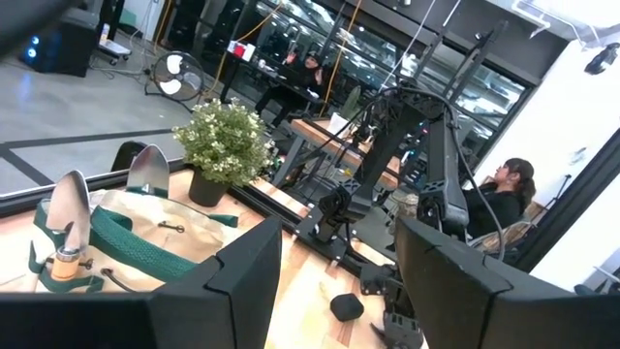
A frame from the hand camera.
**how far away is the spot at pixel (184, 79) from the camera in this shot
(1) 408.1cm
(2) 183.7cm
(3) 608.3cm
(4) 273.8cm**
(1)

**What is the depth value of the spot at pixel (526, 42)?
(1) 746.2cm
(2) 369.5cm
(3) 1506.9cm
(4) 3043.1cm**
(2)

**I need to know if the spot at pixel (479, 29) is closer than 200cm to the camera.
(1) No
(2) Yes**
(1)

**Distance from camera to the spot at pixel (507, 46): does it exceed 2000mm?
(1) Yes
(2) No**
(1)

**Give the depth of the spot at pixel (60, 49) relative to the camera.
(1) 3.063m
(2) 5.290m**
(1)

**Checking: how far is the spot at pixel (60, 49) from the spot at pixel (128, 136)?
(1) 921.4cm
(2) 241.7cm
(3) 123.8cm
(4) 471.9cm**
(3)

